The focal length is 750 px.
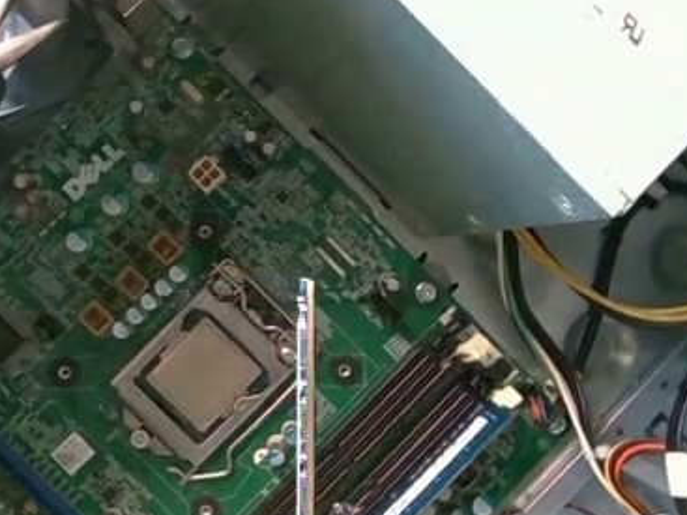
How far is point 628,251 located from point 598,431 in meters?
0.074

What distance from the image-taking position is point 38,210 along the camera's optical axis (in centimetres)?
27.0

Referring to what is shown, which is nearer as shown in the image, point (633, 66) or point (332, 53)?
point (633, 66)

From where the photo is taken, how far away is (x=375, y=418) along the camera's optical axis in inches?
11.15

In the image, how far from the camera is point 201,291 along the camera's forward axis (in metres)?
0.277

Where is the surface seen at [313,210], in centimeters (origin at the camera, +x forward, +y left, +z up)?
(28.7, 1.2, 1.8)

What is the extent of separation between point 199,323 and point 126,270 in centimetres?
3.3

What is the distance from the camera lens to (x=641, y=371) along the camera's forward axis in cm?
31.6

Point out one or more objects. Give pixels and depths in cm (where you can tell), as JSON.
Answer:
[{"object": "socket", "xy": [203, 382], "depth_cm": 27.3}, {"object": "ram", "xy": [306, 418]}]

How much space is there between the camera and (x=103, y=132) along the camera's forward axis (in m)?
0.275

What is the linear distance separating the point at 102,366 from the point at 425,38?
0.183m

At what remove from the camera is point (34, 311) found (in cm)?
27.0

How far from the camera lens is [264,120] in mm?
285

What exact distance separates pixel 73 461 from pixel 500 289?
175mm

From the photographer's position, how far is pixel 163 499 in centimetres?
27.6

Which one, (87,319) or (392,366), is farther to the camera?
(392,366)

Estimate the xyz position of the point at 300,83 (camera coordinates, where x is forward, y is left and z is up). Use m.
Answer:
(0.260, 0.015, 0.061)

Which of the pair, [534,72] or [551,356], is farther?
[551,356]
